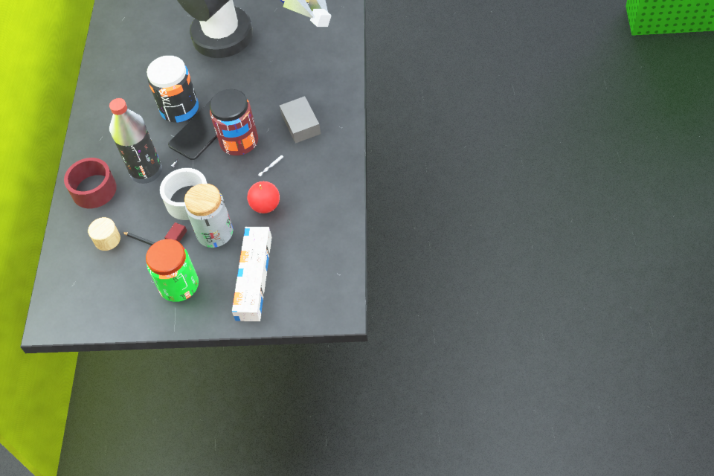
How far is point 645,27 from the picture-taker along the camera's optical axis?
9.891ft

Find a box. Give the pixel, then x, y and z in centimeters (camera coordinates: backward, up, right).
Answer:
[252,274], at (-176.5, -6.7, -19.1)

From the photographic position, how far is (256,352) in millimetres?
2539

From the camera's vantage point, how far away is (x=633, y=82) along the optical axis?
115.82 inches

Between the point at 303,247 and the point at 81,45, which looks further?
the point at 81,45

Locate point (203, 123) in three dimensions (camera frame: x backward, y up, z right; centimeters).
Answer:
(-201.1, 24.0, -32.1)

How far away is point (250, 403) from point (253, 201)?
0.792 m

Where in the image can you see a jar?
(208, 215)

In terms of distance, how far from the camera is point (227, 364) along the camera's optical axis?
2.527 metres

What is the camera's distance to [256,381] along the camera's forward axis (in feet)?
8.180

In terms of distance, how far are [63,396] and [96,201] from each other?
2.522 feet

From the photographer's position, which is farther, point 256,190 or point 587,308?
point 587,308

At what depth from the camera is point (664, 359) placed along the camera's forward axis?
2436mm

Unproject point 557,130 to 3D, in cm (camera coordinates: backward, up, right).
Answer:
(-286.3, 31.9, 59.5)

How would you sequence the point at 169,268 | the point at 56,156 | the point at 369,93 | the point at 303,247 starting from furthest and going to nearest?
the point at 369,93
the point at 56,156
the point at 303,247
the point at 169,268

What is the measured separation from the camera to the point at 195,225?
1790 millimetres

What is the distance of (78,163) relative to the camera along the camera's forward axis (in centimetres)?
192.7

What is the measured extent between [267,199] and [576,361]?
1.029 m

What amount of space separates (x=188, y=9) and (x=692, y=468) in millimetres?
1561
